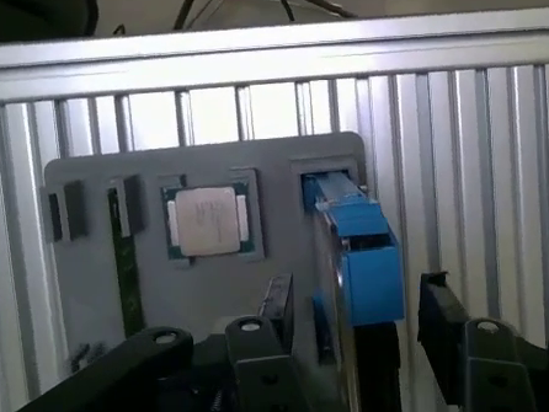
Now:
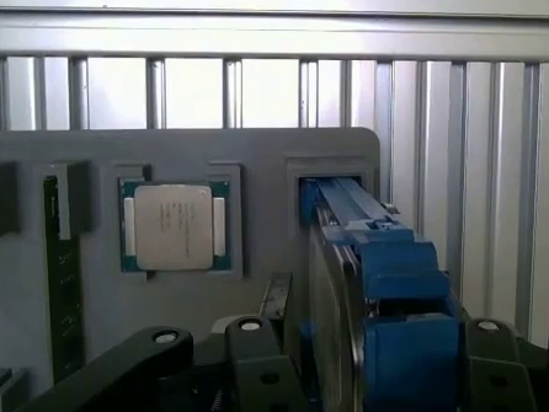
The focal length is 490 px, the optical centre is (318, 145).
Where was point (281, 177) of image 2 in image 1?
[287, 176]
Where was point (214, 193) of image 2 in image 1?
[237, 192]
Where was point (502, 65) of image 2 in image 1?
[457, 73]
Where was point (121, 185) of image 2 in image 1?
[164, 192]
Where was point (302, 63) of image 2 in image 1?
[297, 84]
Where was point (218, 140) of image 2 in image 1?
[235, 151]
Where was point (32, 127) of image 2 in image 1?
[90, 151]
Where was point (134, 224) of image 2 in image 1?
[177, 221]
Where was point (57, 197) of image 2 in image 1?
[117, 204]
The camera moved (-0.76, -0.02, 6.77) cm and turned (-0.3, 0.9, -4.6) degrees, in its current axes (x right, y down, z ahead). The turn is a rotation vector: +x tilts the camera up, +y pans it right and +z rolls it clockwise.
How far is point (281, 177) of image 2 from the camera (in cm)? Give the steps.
In image 1: (287, 176)
Lens distortion: small
With the camera's turn undone = (287, 176) rotated by (0.3, -0.9, 4.6) degrees = (277, 171)
Shift in y = 171 - 177 = -6 px, too small to triangulate
Depth ~ 25.1 cm
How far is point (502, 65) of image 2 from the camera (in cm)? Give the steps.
In image 1: (457, 73)
Lens distortion: small
With the camera's turn undone = (457, 73) rotated by (0.3, -0.9, 4.6) degrees = (454, 82)
Shift in x = 454 - 502 = -48 px
Pixels from centre = 454 - 318 = 136 px
Depth = (focal length * move right - pixels from centre * move ahead) / shift = (490 * (-0.76) - 136 * 6.77) / (-48) = (-372.4 - 920.72) / (-48) = -1293.12 / (-48) = 26.9 cm
